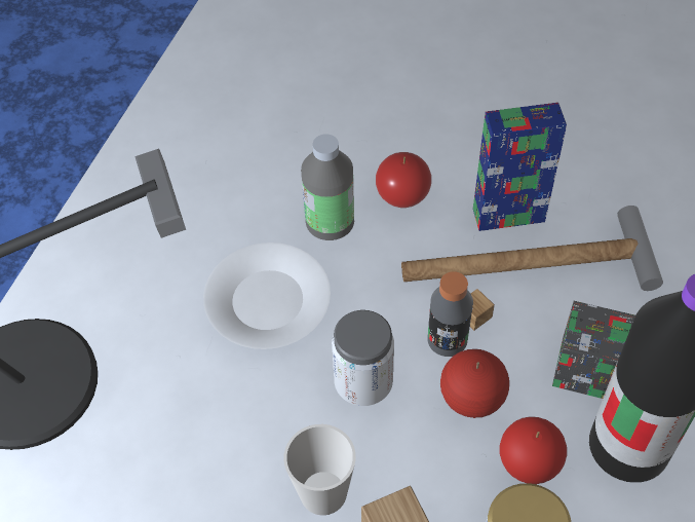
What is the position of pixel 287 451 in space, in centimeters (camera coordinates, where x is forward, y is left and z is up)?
(104.0, 6.0, -19.1)

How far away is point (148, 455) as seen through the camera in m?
1.139

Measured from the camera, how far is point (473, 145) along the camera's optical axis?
1387mm

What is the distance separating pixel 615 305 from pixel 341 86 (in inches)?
19.33

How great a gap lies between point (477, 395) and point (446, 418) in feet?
0.220

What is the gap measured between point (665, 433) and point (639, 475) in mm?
102

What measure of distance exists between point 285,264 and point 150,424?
255 mm

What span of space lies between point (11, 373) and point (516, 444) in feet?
1.831

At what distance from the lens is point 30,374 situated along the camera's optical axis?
1.180 meters

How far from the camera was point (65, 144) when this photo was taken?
7.724 ft

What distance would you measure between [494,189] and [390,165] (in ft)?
0.442

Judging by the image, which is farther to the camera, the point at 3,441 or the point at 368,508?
the point at 3,441

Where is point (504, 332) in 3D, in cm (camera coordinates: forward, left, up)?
(122.0, -18.4, -8.4)

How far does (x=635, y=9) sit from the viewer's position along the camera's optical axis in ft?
5.021

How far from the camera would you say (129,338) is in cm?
122.6

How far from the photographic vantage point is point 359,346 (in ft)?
3.574

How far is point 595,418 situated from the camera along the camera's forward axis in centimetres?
110.8

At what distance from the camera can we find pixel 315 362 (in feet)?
3.945

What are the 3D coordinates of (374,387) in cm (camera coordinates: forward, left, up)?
(113.1, -2.9, -13.8)
